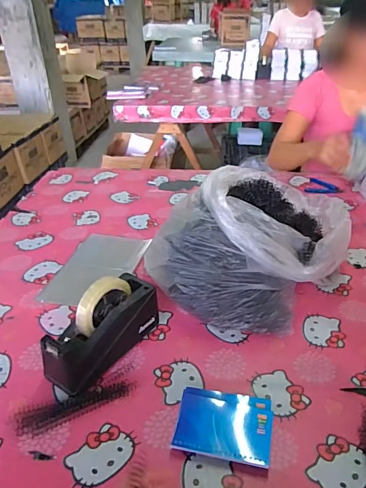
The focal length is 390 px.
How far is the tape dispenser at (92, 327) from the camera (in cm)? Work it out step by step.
Edges: (148, 282), (49, 381)
True span ≈ 23.1 cm
Span in the image = sqrt((148 - 49)^2 + (381 - 282)^2) = 140 px
Depth = focal length * true span / span in the image = 390 * 23.1 / 140 = 64.3 cm
